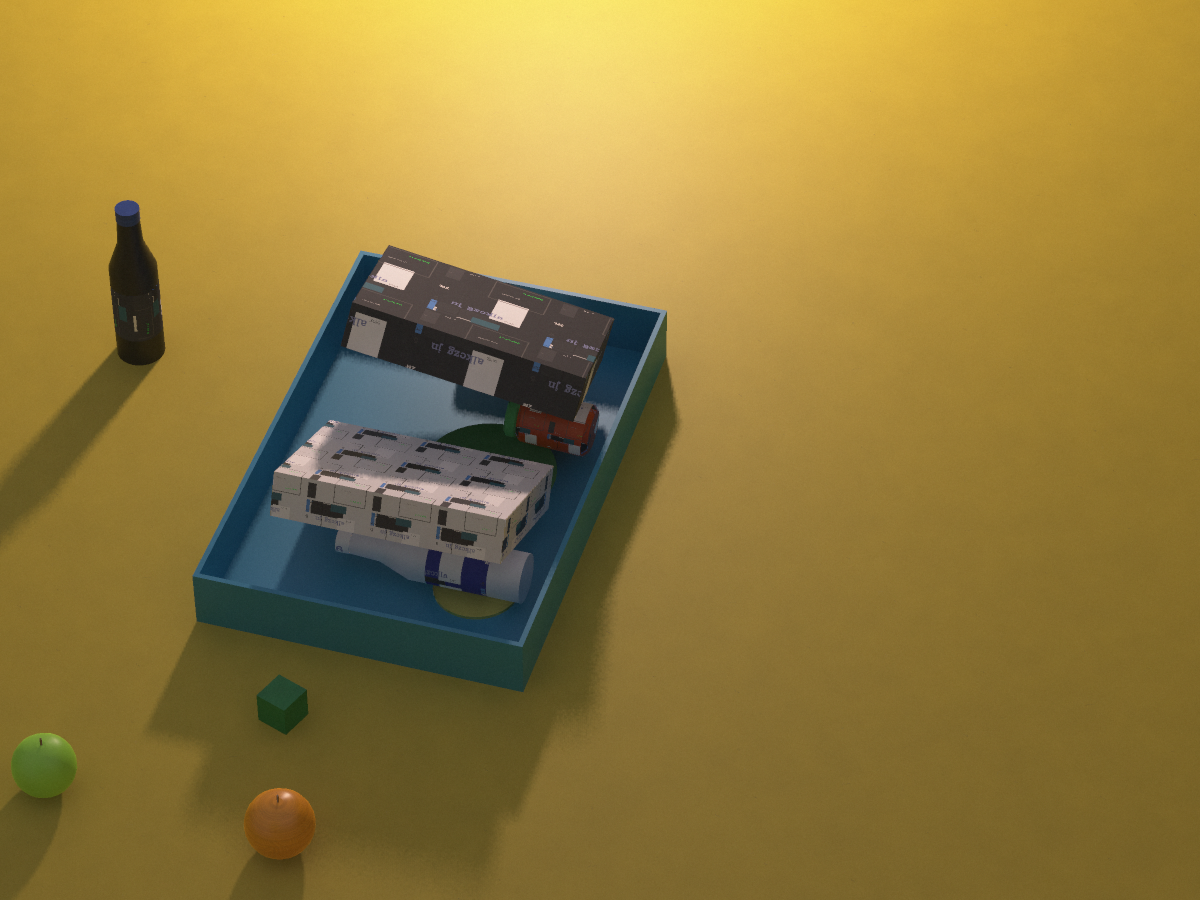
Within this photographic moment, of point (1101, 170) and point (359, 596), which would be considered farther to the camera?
point (1101, 170)

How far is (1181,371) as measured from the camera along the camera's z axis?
207.19 inches

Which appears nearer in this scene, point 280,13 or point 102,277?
point 102,277

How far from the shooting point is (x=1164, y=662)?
4901mm

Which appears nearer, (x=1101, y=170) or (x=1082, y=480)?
(x=1082, y=480)

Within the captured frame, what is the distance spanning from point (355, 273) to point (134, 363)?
0.974ft

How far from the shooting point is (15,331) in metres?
5.319

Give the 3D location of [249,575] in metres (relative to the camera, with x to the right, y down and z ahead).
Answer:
(-0.414, 0.148, 5.001)

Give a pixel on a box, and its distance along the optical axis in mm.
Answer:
(478, 332), 5040 mm

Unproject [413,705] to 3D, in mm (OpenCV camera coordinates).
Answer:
(-214, 293, 4853)

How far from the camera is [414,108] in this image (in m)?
5.640

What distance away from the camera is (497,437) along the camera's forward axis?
16.911 feet

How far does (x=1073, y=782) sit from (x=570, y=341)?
0.825 metres

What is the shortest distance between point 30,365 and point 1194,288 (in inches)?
57.90

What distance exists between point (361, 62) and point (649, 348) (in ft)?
2.507

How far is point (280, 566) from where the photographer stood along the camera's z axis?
197.33 inches

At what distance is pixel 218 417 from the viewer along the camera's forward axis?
520.4cm

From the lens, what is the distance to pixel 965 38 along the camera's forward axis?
226.29 inches
